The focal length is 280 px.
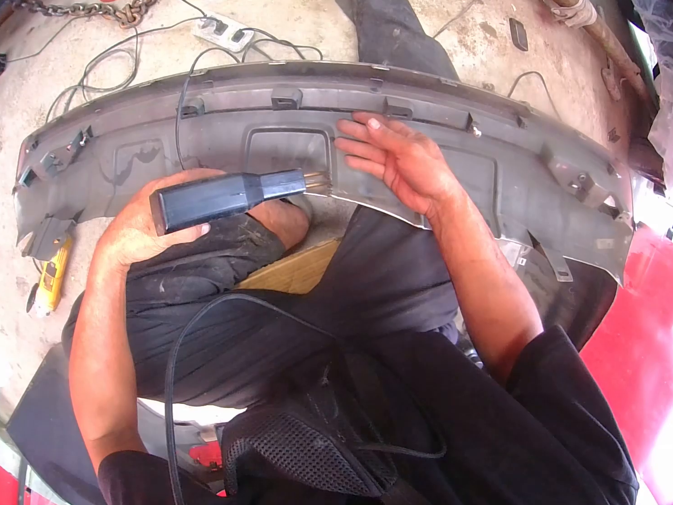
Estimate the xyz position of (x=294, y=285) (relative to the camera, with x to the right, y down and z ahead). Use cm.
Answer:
(-7.8, 6.2, 51.7)

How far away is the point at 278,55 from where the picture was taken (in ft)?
1.410

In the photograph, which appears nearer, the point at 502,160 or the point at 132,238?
the point at 132,238

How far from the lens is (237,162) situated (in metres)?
0.352

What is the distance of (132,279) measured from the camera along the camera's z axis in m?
0.318

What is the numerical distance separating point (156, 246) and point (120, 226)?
0.046 m

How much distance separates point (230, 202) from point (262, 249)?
0.228 metres

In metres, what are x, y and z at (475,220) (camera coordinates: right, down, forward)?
(0.156, -0.037, 0.284)

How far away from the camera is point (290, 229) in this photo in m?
0.504

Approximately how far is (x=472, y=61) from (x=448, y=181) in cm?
55.8

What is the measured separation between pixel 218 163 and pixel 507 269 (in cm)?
40.0

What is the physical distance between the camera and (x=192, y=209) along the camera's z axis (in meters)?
0.218

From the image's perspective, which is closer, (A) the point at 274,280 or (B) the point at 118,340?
(B) the point at 118,340

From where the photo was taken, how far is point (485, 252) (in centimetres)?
28.3

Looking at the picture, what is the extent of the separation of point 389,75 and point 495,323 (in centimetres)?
31.7

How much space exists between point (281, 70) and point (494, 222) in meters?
0.356

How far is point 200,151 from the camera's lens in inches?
13.52

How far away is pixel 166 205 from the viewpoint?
0.203 metres

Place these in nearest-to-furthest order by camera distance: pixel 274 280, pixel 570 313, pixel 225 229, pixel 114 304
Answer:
1. pixel 114 304
2. pixel 225 229
3. pixel 274 280
4. pixel 570 313

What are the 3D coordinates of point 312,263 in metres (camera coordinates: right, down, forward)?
(-0.044, 0.020, 0.512)

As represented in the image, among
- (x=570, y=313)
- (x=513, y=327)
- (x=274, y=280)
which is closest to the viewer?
(x=513, y=327)

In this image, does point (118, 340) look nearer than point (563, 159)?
Yes

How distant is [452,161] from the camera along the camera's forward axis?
1.159 ft
